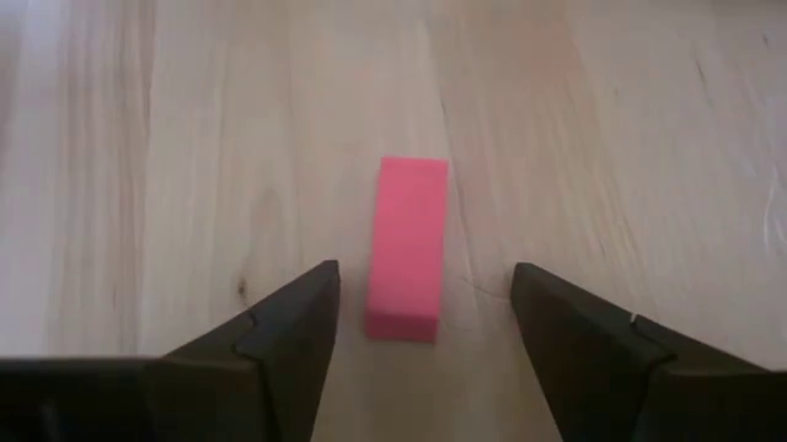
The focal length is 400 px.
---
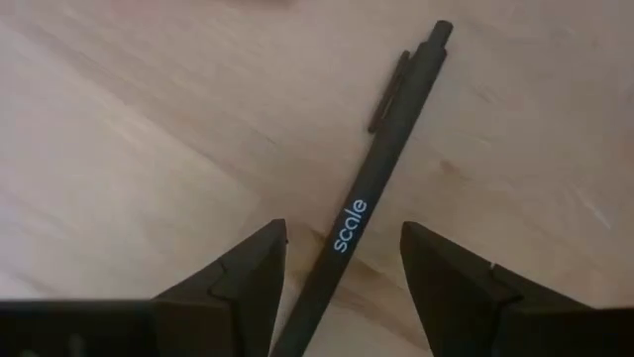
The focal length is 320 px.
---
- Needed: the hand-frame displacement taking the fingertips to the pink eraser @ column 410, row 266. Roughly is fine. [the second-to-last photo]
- Head 1 centimeter left, 1 centimeter up and 1 centimeter back.
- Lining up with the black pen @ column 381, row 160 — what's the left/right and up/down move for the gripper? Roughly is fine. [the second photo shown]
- Slide 1 centimeter right and 2 centimeters up.
